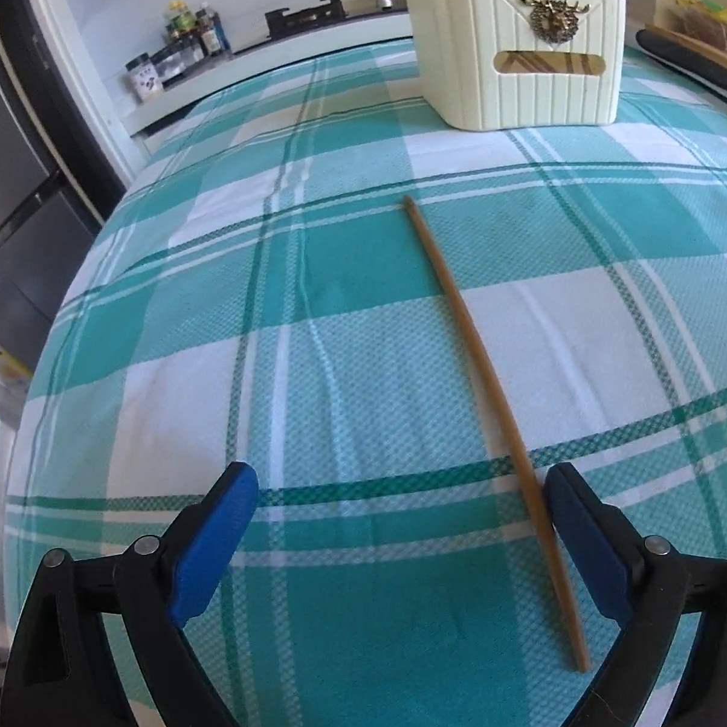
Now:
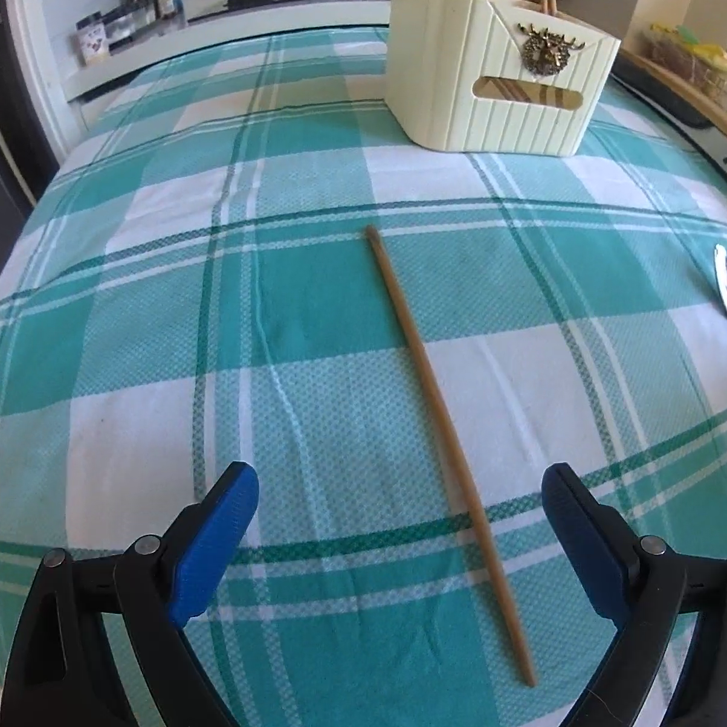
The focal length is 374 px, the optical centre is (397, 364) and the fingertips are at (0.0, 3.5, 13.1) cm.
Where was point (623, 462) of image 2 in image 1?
[687, 406]
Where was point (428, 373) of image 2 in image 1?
[465, 317]
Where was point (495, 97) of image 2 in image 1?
[519, 72]
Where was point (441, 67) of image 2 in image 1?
[459, 50]
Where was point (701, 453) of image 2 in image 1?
out of view
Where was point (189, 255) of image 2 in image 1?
[242, 240]
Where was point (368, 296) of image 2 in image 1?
[406, 255]
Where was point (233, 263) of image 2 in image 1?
[281, 240]
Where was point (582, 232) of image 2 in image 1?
[625, 187]
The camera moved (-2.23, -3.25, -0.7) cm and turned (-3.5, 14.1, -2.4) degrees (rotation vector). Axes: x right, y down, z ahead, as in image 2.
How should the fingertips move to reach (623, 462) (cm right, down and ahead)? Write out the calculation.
Same point in image 1: (687, 406)
Lens distortion: too large to triangulate
Estimated depth ≈ 14.6 cm
Right of the camera ≈ 10.4 cm
Down from the camera ≈ 4.5 cm
From the fingertips = (right, down, depth) - fingertips = (10.4, 4.5, 14.6) - (0.0, 3.5, 13.1) = (10.4, 1.0, 1.5) cm
Between the fingers? no
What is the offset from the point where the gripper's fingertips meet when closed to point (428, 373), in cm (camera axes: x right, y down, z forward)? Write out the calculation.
Same point in image 1: (465, 317)
Lens distortion: small
With the camera's turn undone = (465, 317) rotated by (3.5, -14.1, 2.4) degrees = (375, 295)
Shift in y = 295 - 373 = -78 px
Pixels from centre = 295 - 364 = -69 px
Depth = (focal length * move down - pixels from centre * move ahead) / shift = (374 * (-3.25) - (-69) * (-0.7)) / (-78) = (-1215.5 - 48.3) / (-78) = -1263.8 / (-78) = 16.2 cm
Right of the camera = (x - centre x) * depth / focal length = (428 - 397) * 16.2 / 374 = 1.3 cm
Down from the camera = (y - centre y) * depth / focal length = (373 - 364) * 16.2 / 374 = 0.4 cm
From the fingertips = (right, down, depth) - fingertips = (1.3, 0.4, 16.2) - (0.0, 3.5, 13.1) = (1.3, -3.1, 3.1) cm
Between the fingers? no
